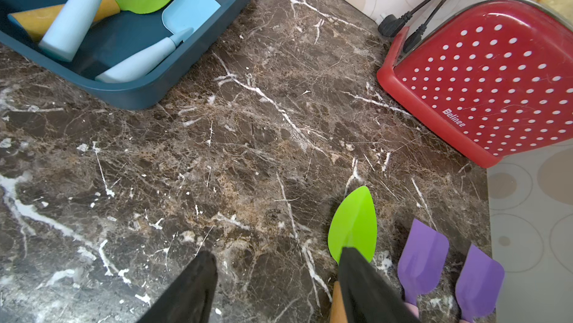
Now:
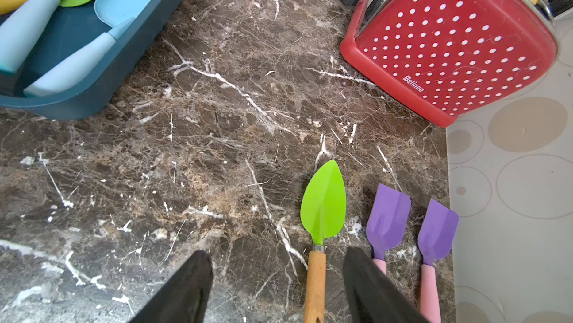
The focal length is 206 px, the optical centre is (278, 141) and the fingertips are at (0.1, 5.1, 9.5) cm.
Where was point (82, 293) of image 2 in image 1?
[109, 285]
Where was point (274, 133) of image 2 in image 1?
[306, 151]
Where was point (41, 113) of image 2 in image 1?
[106, 98]
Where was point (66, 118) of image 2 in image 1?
[123, 109]
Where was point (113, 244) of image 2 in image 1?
[144, 239]
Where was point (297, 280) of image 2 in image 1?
[319, 311]
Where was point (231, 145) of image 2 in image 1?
[264, 158]
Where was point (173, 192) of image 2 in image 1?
[205, 196]
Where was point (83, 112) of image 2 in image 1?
[140, 105]
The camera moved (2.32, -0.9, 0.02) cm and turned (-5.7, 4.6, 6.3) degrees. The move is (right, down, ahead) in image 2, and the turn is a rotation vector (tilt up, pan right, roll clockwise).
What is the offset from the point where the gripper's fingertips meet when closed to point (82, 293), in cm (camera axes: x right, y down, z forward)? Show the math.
Match in image 1: (109, 285)
Lens distortion: small, but non-square pixels can throw off triangulation
Depth ≈ 19.6 cm
Right of the camera ≈ -18.6 cm
Down from the camera ≈ 13.5 cm
Offset = (right, down, depth) − fingertips = (-18.6, 13.5, 19.6) − (0.1, 5.1, 9.5) = (-18.7, 8.4, 10.1) cm
Between the fingers? no
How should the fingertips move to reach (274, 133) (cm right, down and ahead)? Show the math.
Match in image 1: (306, 151)
Lens distortion: small
With the camera's turn undone = (306, 151) rotated by (5.7, -4.6, -6.3) degrees = (289, 128)
Shift in x = 289 − 274 = 15 px
Pixels from centre = 289 − 278 = 11 px
Depth = (focal length × move right − pixels from centre × move ahead) ÷ shift = (206 × 2.32 − 11 × 0.02) ÷ 15 = (477.92 − 0.22) ÷ 15 = 477.7 ÷ 15 = 31.8 cm
Right of the camera ≈ -0.5 cm
Down from the camera ≈ -1.1 cm
Offset = (right, down, depth) − fingertips = (-0.5, -1.1, 31.8) − (0.1, 5.1, 9.5) = (-0.6, -6.2, 22.3) cm
Between the fingers? no
